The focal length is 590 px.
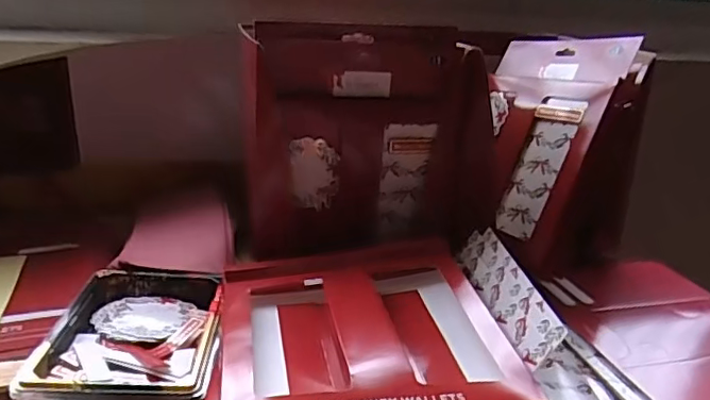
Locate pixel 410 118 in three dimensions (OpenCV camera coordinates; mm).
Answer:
(54, -78, 572)

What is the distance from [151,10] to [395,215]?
47.7cm

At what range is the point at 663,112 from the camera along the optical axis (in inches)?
68.76

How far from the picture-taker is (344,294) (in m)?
0.453

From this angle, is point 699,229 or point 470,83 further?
point 699,229

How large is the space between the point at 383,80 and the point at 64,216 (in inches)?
17.39

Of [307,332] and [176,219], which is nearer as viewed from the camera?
[307,332]

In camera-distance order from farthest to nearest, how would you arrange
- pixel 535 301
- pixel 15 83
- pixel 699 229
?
1. pixel 699 229
2. pixel 15 83
3. pixel 535 301

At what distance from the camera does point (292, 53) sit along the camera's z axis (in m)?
0.531

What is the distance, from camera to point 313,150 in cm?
55.6

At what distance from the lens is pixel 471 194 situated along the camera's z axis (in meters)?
0.589

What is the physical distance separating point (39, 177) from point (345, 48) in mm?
418

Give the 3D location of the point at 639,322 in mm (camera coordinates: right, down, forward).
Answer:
(316, 136, 660)

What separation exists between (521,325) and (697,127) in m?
1.533

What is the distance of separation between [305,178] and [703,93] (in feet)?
4.827

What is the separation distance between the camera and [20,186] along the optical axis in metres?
0.700

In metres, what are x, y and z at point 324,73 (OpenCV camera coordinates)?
(-0.028, -0.116, 0.548)

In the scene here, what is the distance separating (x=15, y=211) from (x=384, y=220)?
0.442 meters

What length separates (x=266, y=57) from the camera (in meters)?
0.523

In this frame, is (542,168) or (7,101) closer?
(542,168)

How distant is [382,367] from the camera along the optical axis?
0.368 metres

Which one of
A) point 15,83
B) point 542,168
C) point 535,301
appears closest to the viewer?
point 535,301

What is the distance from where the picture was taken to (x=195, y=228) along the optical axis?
626 mm
